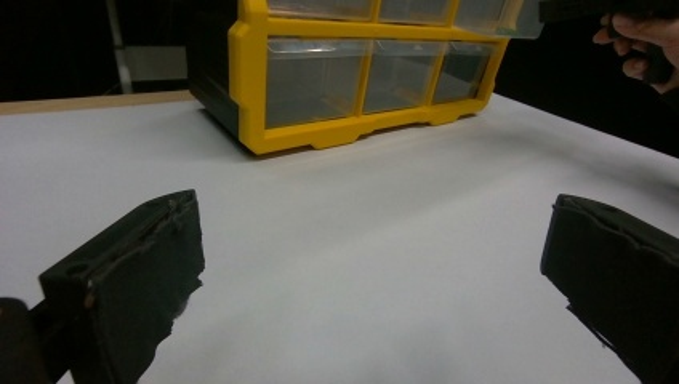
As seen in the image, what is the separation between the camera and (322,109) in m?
0.352

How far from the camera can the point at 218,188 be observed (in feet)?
0.896

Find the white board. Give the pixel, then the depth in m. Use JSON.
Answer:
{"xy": [385, 208], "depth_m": 0.284}

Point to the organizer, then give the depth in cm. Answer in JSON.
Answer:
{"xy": [255, 120], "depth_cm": 29.4}

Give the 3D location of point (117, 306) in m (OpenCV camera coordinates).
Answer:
(-0.039, 0.020, 0.061)

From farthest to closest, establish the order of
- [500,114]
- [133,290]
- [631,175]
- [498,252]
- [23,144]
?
[500,114]
[631,175]
[23,144]
[498,252]
[133,290]

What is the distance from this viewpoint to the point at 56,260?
0.190m

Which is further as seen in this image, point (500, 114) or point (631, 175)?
point (500, 114)

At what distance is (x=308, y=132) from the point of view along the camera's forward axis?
336 mm

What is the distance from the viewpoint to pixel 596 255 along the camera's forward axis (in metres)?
0.074

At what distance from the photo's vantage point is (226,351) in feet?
0.534

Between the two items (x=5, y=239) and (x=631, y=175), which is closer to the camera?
(x=5, y=239)

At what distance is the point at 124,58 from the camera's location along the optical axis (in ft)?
4.698

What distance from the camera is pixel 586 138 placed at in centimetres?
51.0

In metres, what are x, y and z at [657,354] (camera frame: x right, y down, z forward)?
(0.058, 0.030, 0.063)

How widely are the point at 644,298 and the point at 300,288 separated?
0.162 metres

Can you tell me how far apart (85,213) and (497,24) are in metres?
0.451

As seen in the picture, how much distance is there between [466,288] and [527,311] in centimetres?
3.8

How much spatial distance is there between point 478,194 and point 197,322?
26.1 cm
